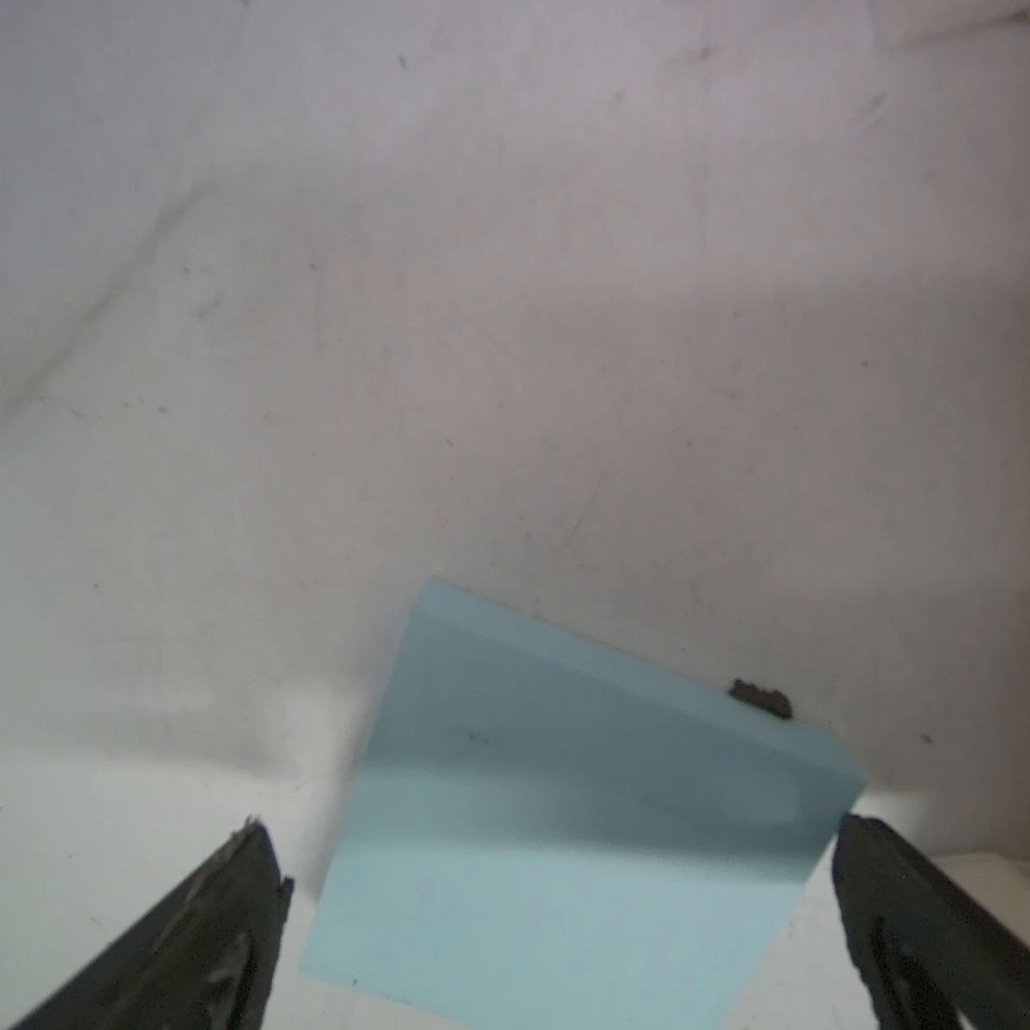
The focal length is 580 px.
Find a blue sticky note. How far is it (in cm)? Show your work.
Position in the image: (593, 820)
Opposite edges: (359, 773), (775, 932)
Apparent size = sqrt((775 - 359)^2 + (932 - 773)^2) = 445 px
Actual size ≈ 7.5 cm
Distance = focal length * actual size / apparent size = 580 * 7.5 / 445 = 9.8 cm
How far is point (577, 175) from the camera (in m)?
0.074
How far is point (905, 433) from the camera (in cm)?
8.2
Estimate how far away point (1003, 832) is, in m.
0.101
